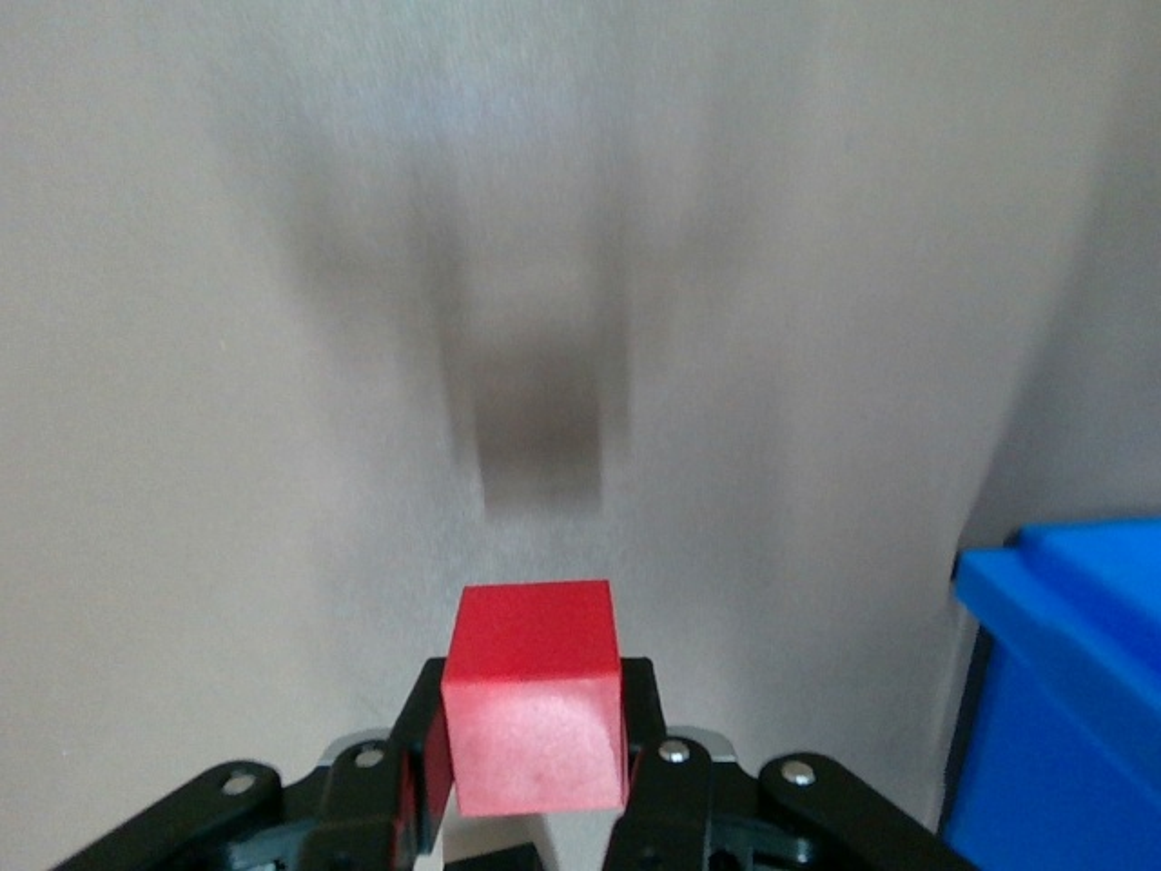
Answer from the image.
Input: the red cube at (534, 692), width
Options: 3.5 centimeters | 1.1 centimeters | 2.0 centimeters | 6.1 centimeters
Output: 3.5 centimeters
